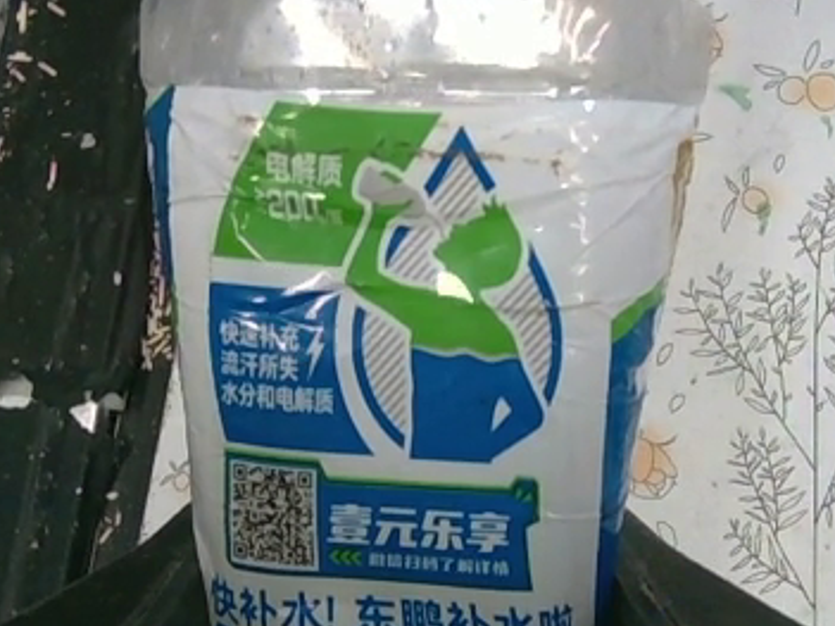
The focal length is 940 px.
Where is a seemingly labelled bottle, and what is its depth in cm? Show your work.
Pixel: (427, 53)
Edge pixels: (170, 283), (664, 283)
Apparent size = 664 - 170 = 494 px
Real size ≈ 4.9 cm
Distance from the camera = focal length · real size / apparent size = 940 · 4.9 / 494 = 9.3 cm
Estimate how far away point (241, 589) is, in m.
0.097
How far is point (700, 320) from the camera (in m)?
0.288
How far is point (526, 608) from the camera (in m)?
0.094
